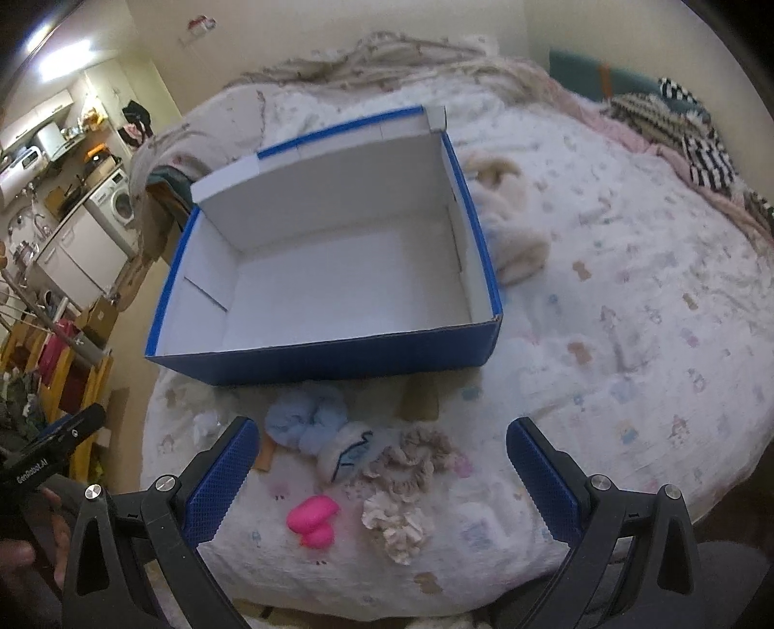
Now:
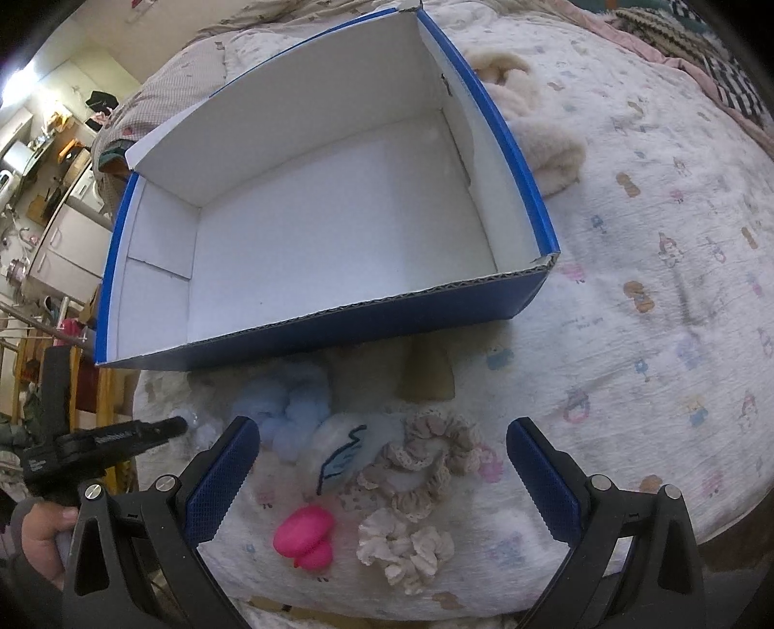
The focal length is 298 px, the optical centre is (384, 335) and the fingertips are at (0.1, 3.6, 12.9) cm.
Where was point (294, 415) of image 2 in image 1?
[322, 419]
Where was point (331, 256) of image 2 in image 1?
[353, 309]
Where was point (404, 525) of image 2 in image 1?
[397, 506]
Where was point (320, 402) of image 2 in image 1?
[340, 413]
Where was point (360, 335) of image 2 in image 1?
[370, 367]
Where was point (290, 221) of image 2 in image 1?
[322, 279]
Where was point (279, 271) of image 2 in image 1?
[311, 316]
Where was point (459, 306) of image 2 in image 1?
[442, 347]
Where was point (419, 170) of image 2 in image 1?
[425, 255]
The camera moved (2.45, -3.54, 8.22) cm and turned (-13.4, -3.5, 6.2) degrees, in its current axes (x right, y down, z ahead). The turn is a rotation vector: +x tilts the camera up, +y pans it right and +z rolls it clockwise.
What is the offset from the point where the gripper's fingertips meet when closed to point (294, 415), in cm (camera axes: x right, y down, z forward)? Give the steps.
In image 1: (322, 419)
Lens distortion: small
Without the rotation = (322, 419) rotated by (13.4, 3.5, -6.2) degrees = (348, 352)
Parallax in y = 352 − 415 = -63 px
Pixels from centre = 352 − 335 = 17 px
Depth = (focal length × move down − pixels from centre × move ahead) ÷ parallax = (298 × (-3.54) − 17 × 8.22) ÷ (-63) = (-1054.92 − 139.74) ÷ (-63) = -1194.66 ÷ (-63) = 19.0 cm
Right of the camera ≈ -6.0 cm
Down from the camera ≈ 5.3 cm
From the fingertips = (right, down, depth) − fingertips = (-6.0, 5.3, 19.0) − (0.1, 3.6, 12.9) = (-6.1, 1.7, 6.1) cm
Would the fingertips close on that exact spot? no
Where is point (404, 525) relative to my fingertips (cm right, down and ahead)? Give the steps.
In image 1: (397, 506)
Lens distortion: large, but it has little effect on this depth
Without the rotation = (397, 506) rotated by (13.4, 3.5, -6.2) degrees = (426, 421)
Parallax in y = 421 − 525 = -104 px
Pixels from centre = 421 − 335 = 86 px
Depth = (focal length × move down − pixels from centre × move ahead) ÷ parallax = (298 × (-3.54) − 86 × 8.22) ÷ (-104) = (-1054.92 − 706.92) ÷ (-104) = -1761.84 ÷ (-104) = 16.9 cm
Right of the camera ≈ 1.3 cm
Down from the camera ≈ 12.6 cm
From the fingertips = (right, down, depth) − fingertips = (1.3, 12.6, 16.9) − (0.1, 3.6, 12.9) = (1.2, 9.0, 4.0) cm
Would the fingertips close on that exact spot? no
